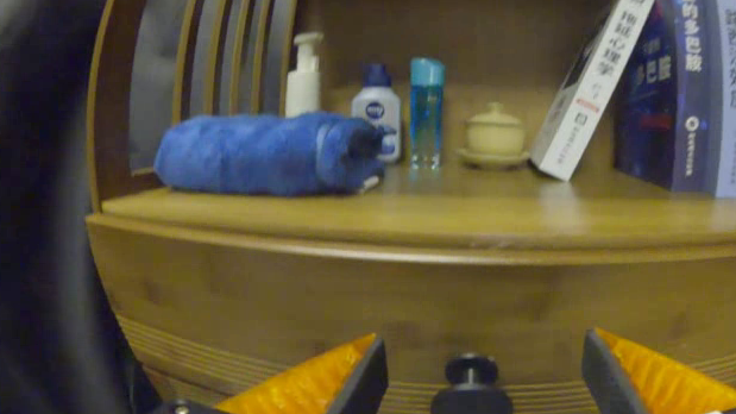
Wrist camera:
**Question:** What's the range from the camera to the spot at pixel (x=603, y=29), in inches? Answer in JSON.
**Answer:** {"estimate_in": 12.2}

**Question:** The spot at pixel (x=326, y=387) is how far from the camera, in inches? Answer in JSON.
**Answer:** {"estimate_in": 4.5}

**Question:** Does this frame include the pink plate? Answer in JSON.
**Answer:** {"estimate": false}

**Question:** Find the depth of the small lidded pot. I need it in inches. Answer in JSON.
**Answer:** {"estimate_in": 15.6}

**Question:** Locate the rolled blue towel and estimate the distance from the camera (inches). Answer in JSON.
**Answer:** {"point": [265, 154], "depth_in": 10.3}

